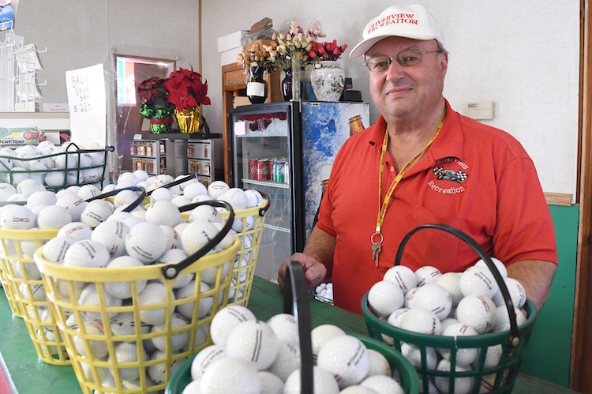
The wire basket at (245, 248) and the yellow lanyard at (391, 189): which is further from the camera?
yellow lanyard
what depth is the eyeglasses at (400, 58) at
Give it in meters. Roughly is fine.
1.59
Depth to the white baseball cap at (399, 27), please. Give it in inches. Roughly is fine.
61
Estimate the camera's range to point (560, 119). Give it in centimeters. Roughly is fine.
215
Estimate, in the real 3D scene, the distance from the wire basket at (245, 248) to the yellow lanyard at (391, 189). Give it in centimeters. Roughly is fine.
48
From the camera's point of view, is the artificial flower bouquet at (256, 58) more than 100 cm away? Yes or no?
Yes
